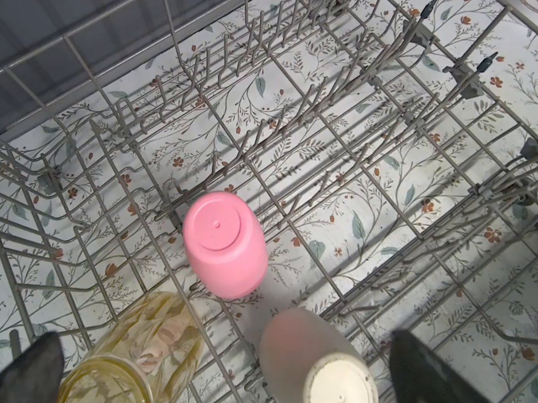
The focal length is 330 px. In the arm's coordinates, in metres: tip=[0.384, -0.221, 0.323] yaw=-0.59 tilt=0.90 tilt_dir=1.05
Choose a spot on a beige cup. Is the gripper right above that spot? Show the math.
Beige cup: at (319, 379)
Where the gripper would land: (245, 332)
Error right in the image ~ 0.052 m
Error up in the image ~ -0.025 m
Image right, in the arm's axes = (cos(yaw), sin(yaw)) = (cos(-0.59), sin(-0.59)) = (0.831, -0.556)
Image up, in the arm's axes = (-sin(yaw), cos(yaw)) = (0.556, 0.831)
Move = error right * image right + error up * image up = 0.052 * (0.831, -0.556) + (-0.025) * (0.556, 0.831) = (0.029, -0.050) m
New position = tip + move = (0.384, -0.221) + (0.029, -0.050) = (0.413, -0.271) m
Length of the move = sqrt(0.029**2 + (-0.050)**2) = 0.058 m
Lined up (within 0.02 m)? 0.058 >= 0.02, so no
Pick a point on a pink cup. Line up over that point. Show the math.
Pink cup: at (226, 249)
Where the gripper would land: (245, 332)
Error right in the image ~ -0.010 m
Error up in the image ~ 0.057 m
Image right, in the arm's axes = (cos(yaw), sin(yaw)) = (cos(-0.59), sin(-0.59)) = (0.831, -0.556)
Image up, in the arm's axes = (-sin(yaw), cos(yaw)) = (0.556, 0.831)
Move = error right * image right + error up * image up = -0.010 * (0.831, -0.556) + 0.057 * (0.556, 0.831) = (0.023, 0.053) m
New position = tip + move = (0.384, -0.221) + (0.023, 0.053) = (0.407, -0.168) m
Length of the move = sqrt(0.023**2 + 0.053**2) = 0.058 m
Lined up to begin with (within 0.02 m)? 0.058 >= 0.02, so no
